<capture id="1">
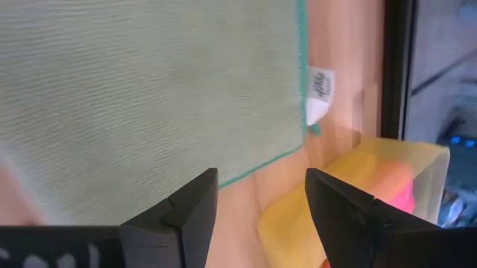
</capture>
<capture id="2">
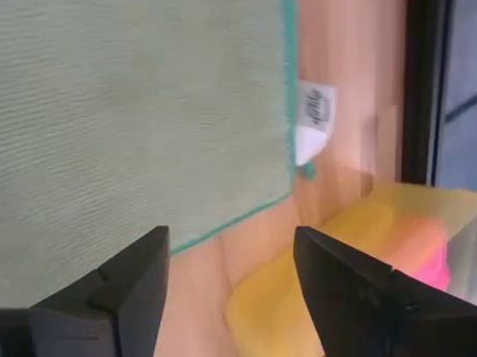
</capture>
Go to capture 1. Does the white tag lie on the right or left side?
right

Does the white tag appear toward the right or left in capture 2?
right

